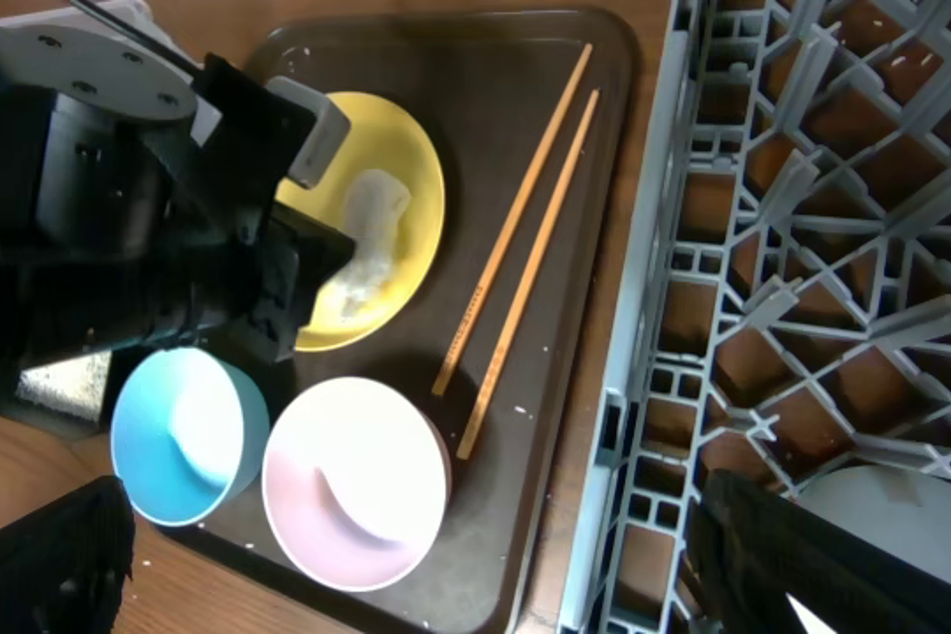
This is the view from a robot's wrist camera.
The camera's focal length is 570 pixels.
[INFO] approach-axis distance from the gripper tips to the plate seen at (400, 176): 13 inches
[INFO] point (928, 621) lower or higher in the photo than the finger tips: lower
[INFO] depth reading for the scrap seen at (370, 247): 15 inches
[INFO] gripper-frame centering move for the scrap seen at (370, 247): left by 1 inch and down by 2 inches
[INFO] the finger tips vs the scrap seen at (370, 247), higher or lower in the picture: lower
